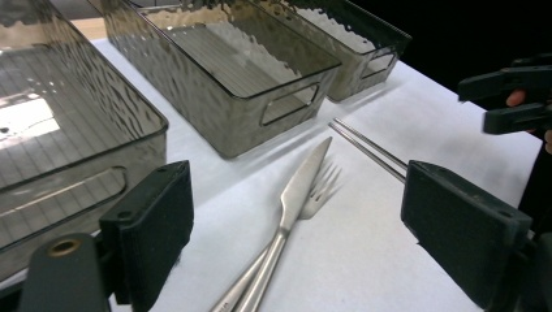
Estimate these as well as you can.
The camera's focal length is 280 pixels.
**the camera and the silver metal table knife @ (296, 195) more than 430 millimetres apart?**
No

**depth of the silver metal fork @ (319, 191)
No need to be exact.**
278 millimetres

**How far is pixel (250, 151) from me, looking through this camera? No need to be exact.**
292 millimetres

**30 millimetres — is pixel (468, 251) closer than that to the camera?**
No

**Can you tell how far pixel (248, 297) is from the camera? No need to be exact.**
196 millimetres

